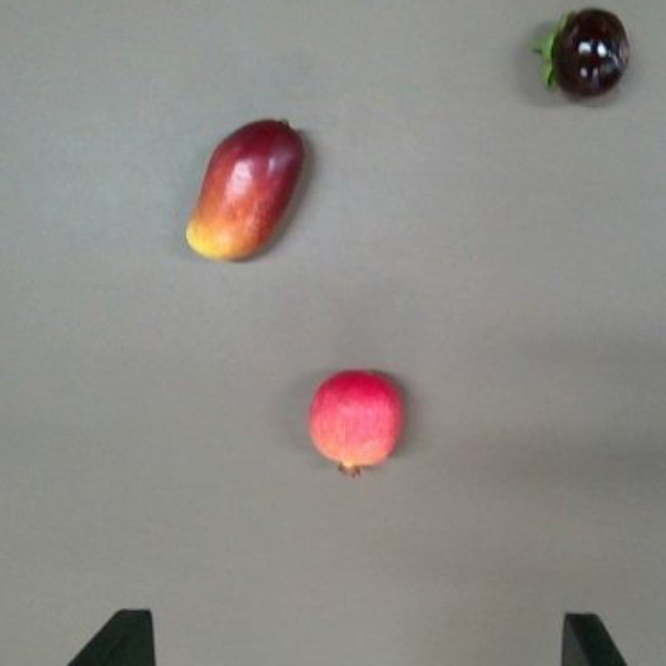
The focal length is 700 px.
Could you tell me the width of the dark purple fruit located at (584, 52)? Use cm. 6.1
Could you tell me whether the red-yellow mango-like fruit located at (255, 165) would fit into a gap 3.3 cm wide? True or false? False.
What's the overall length of the red-yellow mango-like fruit located at (255, 165)? Use cm. 11.4
Depth of the red-yellow mango-like fruit located at (255, 165) from the viewer? Use cm. 52.3
